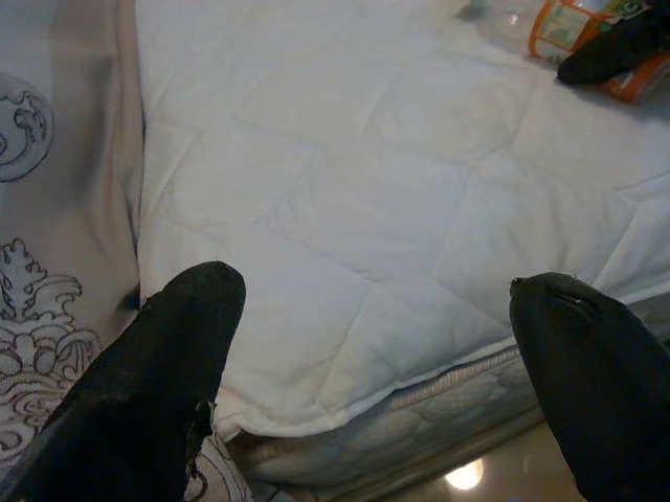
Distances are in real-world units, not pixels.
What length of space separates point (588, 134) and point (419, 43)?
6.24 inches

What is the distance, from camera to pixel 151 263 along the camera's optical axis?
31.8 cm

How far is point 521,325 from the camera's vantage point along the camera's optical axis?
94 mm

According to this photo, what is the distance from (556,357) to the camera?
0.079 metres

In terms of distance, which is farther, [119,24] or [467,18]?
[119,24]

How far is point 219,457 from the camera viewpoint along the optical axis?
0.229 metres

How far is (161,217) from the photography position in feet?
1.095

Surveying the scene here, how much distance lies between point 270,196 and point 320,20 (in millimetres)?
207

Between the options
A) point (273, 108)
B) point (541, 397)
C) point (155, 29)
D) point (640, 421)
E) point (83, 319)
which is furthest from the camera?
point (155, 29)

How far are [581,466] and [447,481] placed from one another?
708 mm

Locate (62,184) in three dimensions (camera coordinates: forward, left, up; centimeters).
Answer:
(30.3, 19.8, 4.8)

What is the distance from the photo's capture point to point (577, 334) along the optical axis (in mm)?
75

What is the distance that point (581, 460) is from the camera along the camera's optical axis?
71 mm

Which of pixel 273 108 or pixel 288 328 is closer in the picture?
pixel 288 328

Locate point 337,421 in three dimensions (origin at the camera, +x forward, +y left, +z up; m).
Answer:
(0.264, 0.001, -0.107)

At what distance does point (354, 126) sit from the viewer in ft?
1.085

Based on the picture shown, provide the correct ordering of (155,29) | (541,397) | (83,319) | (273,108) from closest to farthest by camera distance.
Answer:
(541,397)
(83,319)
(273,108)
(155,29)

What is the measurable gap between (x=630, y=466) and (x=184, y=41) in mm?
505

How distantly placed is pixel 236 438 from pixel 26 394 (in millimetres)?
133

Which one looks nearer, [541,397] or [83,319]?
[541,397]

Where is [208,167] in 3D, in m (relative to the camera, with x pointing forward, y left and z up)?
(0.344, 0.105, 0.067)

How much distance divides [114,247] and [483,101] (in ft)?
0.978

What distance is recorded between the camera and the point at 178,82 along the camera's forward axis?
41.5 cm
